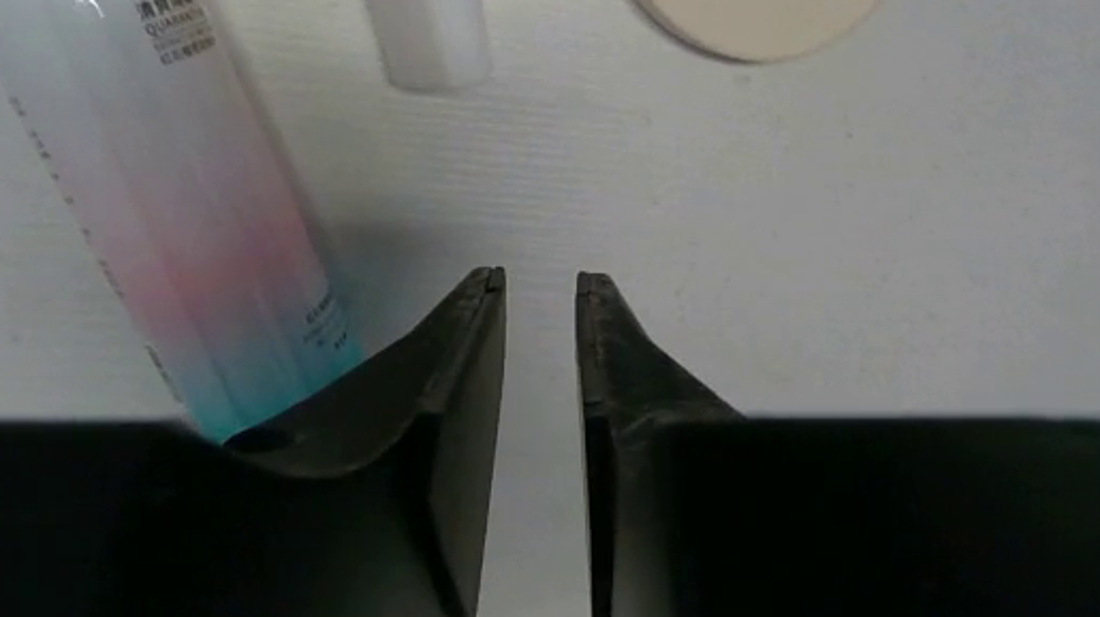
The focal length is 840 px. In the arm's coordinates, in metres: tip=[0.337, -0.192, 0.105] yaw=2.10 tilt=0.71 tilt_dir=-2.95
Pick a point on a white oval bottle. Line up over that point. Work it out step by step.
White oval bottle: at (84, 5)
Where the gripper would land: (463, 186)
Gap right in the image ≈ -0.080 m
Gap up in the image ≈ 0.049 m
Image right, in the arm's axes = (cos(yaw), sin(yaw)) = (cos(2.10), sin(2.10)) = (-0.505, 0.863)
Image up, in the arm's axes = (-sin(yaw), cos(yaw)) = (-0.863, -0.505)
Move = gap right * image right + gap up * image up = -0.080 * (-0.505, 0.863) + 0.049 * (-0.863, -0.505) = (-0.002, -0.094) m
Goal = tip + move = (0.337, -0.192) + (-0.002, -0.094) = (0.335, -0.286) m
Distance to move = sqrt((-0.002)^2 + (-0.094)^2) = 0.094 m
Lined up before the move (within 0.02 m)? 0.094 >= 0.02, so no
